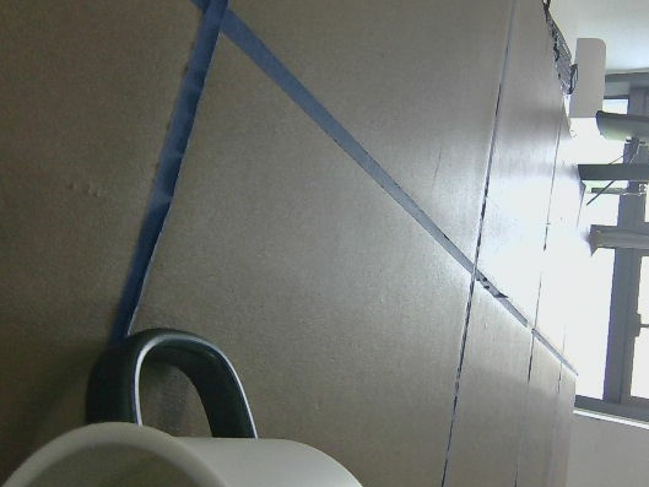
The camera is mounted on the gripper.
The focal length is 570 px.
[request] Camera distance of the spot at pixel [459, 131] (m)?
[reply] That's 0.478m.
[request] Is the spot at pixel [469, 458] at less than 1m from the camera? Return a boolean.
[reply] true
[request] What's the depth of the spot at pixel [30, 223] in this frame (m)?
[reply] Its depth is about 0.155m.
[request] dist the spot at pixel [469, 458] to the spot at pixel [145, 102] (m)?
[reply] Approximately 0.531m.
